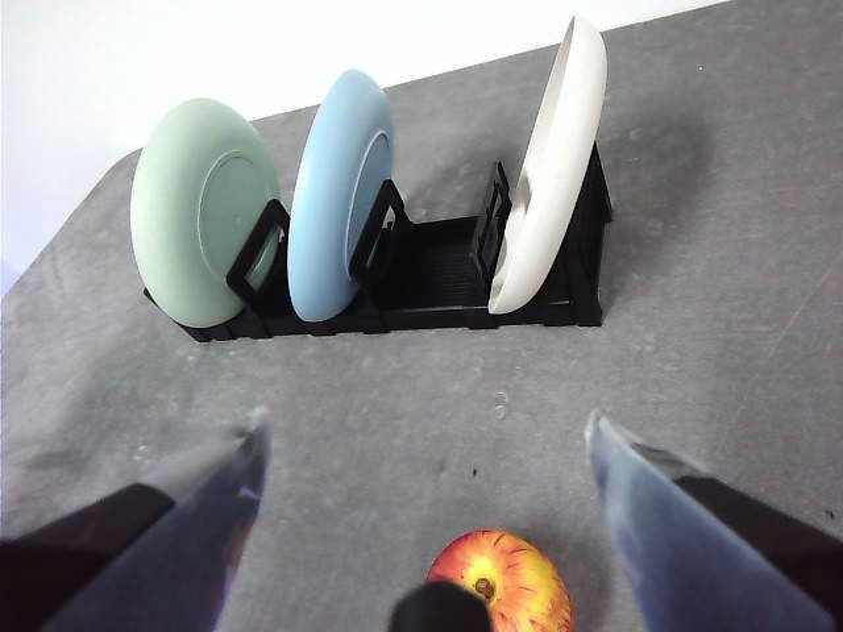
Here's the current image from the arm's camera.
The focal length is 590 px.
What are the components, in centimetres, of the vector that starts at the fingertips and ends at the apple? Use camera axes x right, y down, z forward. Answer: (3.1, 9.7, 15.6)
